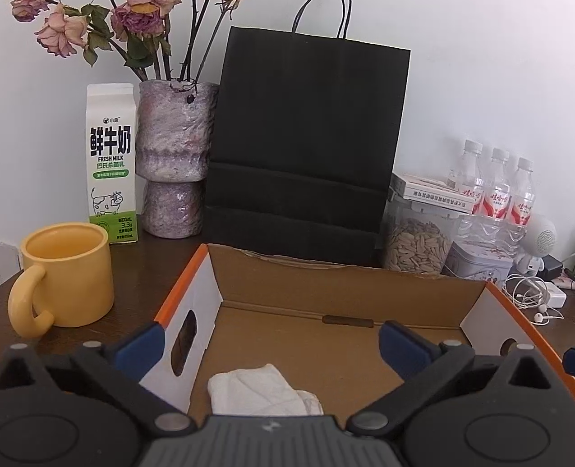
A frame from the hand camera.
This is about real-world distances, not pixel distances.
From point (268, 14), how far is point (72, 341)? 54.8cm
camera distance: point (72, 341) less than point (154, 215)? yep
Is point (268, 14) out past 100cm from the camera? nope
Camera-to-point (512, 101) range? 49.6cm
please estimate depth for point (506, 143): 52.3cm
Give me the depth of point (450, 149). 53.8cm
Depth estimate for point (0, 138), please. 57.0cm
